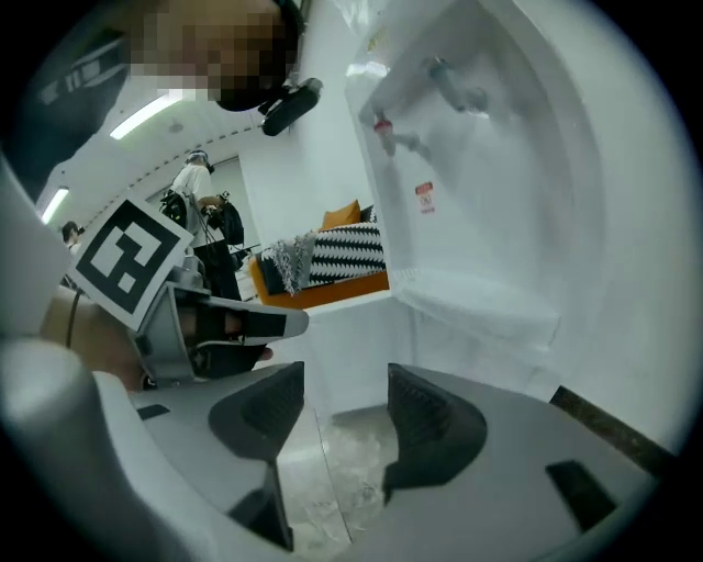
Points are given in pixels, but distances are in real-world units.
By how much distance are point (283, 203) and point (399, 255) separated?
111.65 inches

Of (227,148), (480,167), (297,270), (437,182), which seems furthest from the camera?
(227,148)

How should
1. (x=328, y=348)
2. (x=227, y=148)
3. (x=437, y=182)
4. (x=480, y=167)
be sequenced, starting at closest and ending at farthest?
(x=480, y=167) → (x=437, y=182) → (x=328, y=348) → (x=227, y=148)

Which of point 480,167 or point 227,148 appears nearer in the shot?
point 480,167

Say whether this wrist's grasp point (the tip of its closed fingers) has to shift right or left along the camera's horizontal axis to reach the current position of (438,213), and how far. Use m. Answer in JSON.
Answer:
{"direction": "right", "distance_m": 0.124}

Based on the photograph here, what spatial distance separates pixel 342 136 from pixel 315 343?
1.355 metres

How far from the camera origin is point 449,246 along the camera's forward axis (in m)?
0.199

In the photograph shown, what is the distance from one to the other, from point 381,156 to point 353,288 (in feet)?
1.635

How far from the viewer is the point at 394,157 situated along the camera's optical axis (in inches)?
8.88

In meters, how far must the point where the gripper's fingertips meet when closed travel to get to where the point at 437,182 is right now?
0.222

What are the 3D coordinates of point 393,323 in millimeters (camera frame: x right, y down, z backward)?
(91, 86, -340)

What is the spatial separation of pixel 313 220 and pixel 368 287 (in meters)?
2.348

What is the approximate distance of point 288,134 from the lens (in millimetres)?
2198

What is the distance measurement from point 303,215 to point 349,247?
2358 millimetres

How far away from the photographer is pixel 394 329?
34.4cm

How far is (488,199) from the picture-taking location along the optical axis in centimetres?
12.6

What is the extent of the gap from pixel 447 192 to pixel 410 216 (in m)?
0.085

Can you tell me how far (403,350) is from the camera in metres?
0.359

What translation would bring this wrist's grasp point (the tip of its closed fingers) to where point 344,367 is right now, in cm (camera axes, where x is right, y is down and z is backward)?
(-0.8, 13.7, -24.2)

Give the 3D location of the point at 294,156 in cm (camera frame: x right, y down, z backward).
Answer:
(-94.6, -213.8, -233.0)

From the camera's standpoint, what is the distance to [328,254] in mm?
623

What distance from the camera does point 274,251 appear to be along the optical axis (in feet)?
1.838

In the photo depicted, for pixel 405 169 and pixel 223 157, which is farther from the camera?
pixel 223 157

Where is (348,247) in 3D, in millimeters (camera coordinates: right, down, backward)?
(-9, -137, -637)

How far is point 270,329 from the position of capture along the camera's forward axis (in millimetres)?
143

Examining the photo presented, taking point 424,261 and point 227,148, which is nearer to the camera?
point 424,261

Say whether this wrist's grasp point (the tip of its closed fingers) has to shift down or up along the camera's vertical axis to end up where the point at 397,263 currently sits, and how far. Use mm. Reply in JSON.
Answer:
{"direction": "up", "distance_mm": 87}
